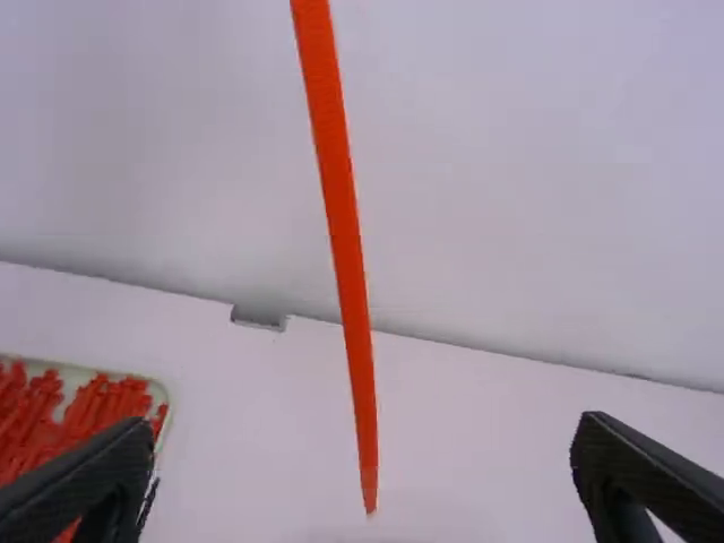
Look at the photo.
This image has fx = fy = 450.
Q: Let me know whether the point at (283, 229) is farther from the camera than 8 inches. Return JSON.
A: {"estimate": true}
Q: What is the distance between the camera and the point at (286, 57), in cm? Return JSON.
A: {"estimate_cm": 39.1}
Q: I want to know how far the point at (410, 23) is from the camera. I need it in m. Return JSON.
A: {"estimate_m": 0.381}
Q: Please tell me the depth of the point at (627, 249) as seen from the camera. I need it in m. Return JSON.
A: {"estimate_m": 0.537}
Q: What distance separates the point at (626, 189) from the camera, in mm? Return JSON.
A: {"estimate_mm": 487}
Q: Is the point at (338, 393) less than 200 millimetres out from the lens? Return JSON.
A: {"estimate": false}
